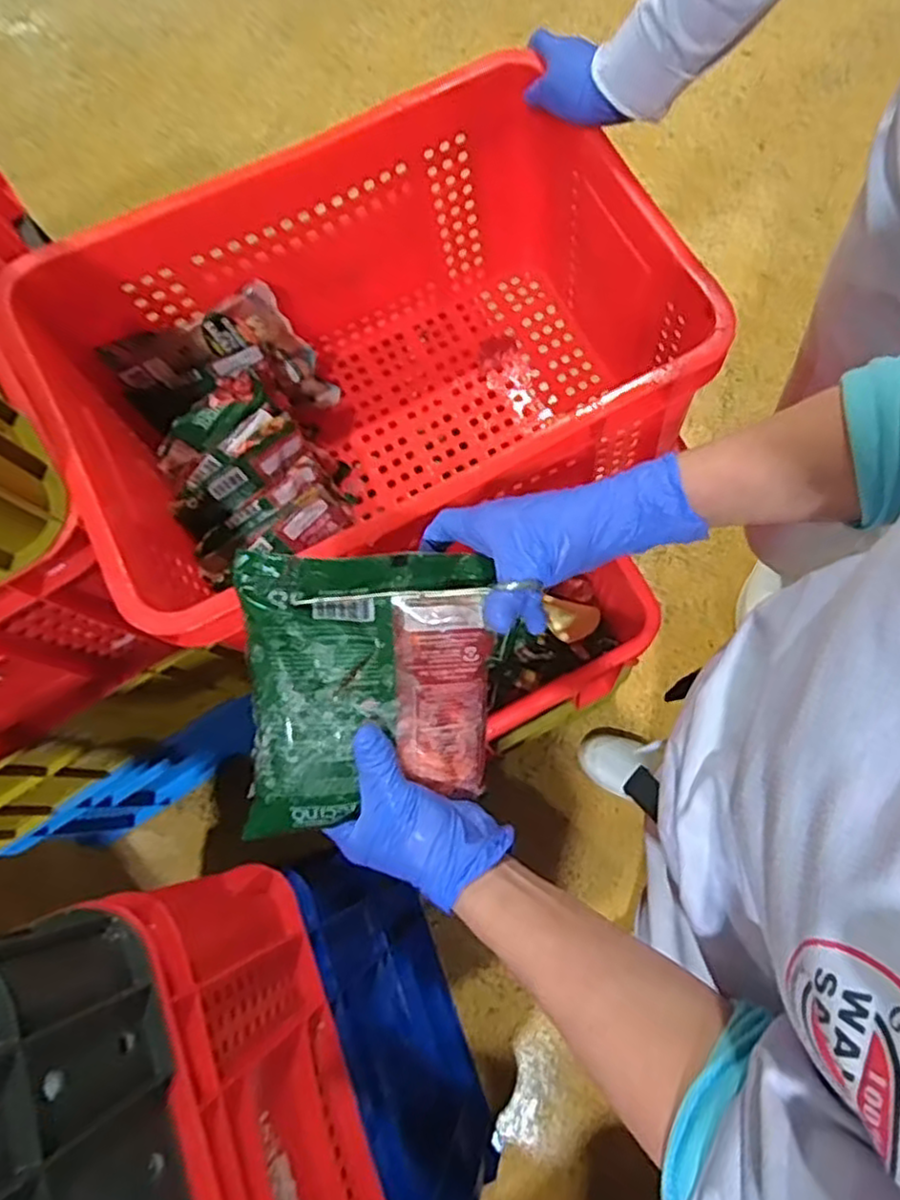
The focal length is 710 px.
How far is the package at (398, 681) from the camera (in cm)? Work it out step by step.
Endpoints: (271, 550), (271, 838)
True span ≈ 16.2 cm
Span in pixels = 838 - 550 = 288 px
Depth = focal length × true span / span in pixels = 710 × 16.2 / 288 = 39.9 cm
